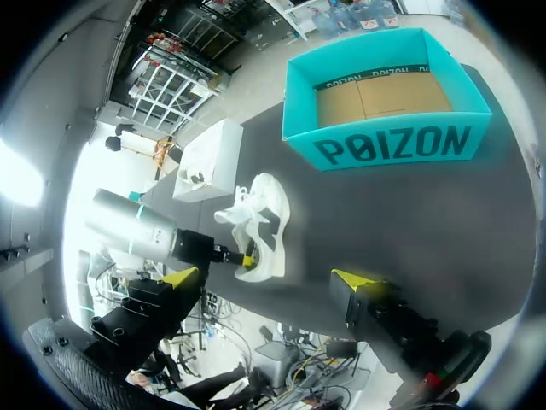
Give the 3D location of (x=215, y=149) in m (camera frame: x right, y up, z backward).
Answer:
(-0.224, 0.243, -0.730)

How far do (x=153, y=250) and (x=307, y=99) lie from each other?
19.99 inches

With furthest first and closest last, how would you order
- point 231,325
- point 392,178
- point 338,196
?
point 231,325, point 338,196, point 392,178

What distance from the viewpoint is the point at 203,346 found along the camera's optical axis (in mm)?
1785

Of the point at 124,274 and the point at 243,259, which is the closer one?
the point at 243,259

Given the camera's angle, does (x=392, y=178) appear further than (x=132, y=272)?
No

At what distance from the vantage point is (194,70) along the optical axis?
2.37 meters

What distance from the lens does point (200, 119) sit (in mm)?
3352

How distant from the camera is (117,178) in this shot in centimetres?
323.4

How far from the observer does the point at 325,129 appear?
10.37 inches

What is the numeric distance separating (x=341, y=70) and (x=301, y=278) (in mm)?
571

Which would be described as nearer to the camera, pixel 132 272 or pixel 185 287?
pixel 185 287

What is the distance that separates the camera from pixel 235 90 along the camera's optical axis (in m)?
2.61

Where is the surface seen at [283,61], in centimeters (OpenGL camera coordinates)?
(23.5, 206.3, -194.8)

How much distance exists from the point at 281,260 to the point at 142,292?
402 millimetres

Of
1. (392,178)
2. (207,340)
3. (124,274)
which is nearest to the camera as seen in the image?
(392,178)

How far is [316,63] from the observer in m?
0.36

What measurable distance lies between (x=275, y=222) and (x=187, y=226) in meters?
0.59

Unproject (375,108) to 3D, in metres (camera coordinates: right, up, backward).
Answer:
(0.275, 0.246, -0.346)

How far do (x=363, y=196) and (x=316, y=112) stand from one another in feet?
0.90

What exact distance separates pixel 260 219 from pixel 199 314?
2060 millimetres

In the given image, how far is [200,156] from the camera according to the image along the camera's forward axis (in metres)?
0.79

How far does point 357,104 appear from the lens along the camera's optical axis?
0.38 metres
